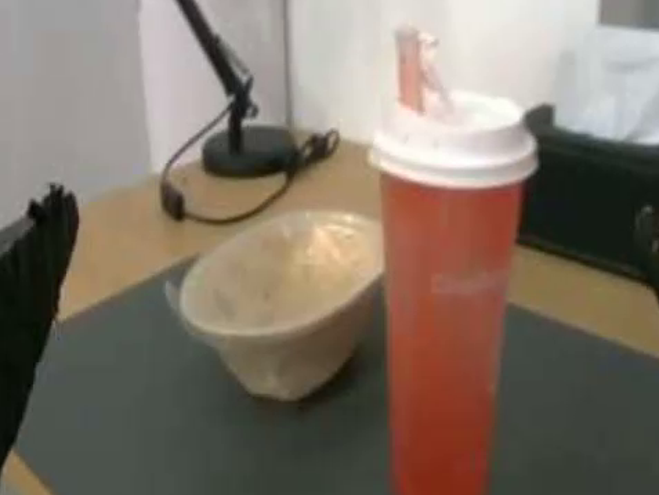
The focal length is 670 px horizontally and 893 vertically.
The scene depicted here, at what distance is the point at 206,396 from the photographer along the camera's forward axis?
1.688 feet

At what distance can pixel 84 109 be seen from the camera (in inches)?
52.33

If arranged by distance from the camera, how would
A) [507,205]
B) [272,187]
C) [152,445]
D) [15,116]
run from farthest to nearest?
[15,116], [272,187], [152,445], [507,205]

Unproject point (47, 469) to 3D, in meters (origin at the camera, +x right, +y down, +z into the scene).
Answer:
(-0.194, 0.114, 0.455)

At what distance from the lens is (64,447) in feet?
1.544

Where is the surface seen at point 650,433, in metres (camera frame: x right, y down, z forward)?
(0.228, 0.100, 0.492)

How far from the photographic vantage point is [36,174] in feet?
4.178

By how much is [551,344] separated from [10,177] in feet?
3.401

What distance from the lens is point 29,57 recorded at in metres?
1.224

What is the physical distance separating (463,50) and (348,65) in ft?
0.719

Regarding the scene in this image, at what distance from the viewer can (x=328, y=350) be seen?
0.491 meters

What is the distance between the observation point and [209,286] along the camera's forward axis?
524 mm

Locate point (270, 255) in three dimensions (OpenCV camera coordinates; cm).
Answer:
(-5.3, 0.6, 58.3)

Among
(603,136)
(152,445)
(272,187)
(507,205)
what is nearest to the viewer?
(507,205)

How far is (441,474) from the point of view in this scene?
38.9cm

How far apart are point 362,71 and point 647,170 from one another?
0.522 m

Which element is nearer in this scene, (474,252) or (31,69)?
(474,252)

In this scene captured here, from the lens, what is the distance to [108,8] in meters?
1.332

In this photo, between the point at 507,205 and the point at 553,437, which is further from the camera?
the point at 553,437

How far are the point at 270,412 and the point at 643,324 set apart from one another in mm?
342

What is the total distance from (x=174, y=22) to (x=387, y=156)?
1.094m

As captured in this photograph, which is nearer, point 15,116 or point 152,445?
point 152,445
